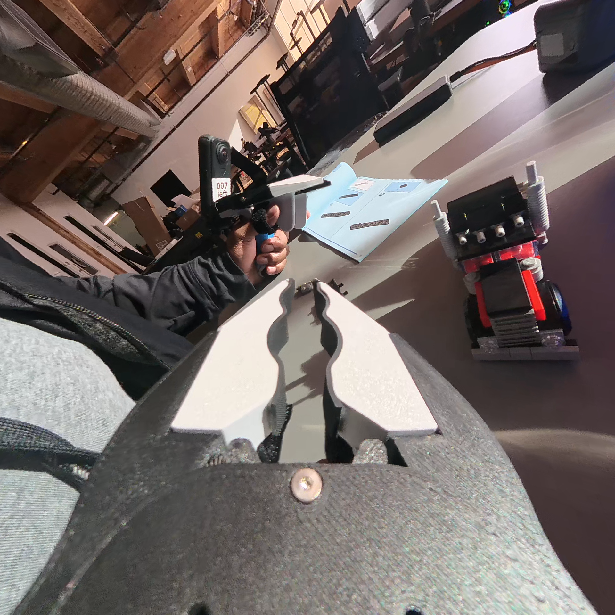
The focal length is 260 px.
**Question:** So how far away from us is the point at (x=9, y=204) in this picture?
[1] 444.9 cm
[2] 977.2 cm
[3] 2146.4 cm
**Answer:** [1] 444.9 cm

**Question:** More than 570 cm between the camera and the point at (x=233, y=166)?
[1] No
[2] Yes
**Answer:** [1] No

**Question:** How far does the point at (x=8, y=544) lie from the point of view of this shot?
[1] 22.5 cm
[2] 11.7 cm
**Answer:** [2] 11.7 cm

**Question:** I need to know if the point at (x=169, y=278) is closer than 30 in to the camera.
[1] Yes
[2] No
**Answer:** [1] Yes

